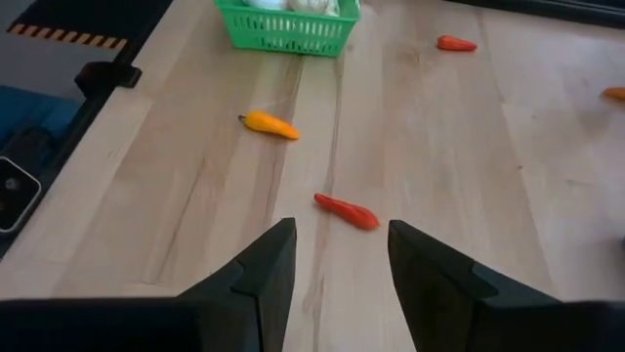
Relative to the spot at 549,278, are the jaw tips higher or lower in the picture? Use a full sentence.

In the picture, the jaw tips appear higher than the spot at 549,278.

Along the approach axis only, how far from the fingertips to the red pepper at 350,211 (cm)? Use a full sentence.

Looking down the gripper's axis, the fingertips are behind the red pepper at 350,211 by 14 cm.

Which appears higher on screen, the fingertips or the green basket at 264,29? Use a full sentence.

In the 2D image, the green basket at 264,29 appears higher than the fingertips.

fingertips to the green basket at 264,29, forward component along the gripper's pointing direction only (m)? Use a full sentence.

In the gripper's forward direction, the gap from the tips to the green basket at 264,29 measures 0.28 m.

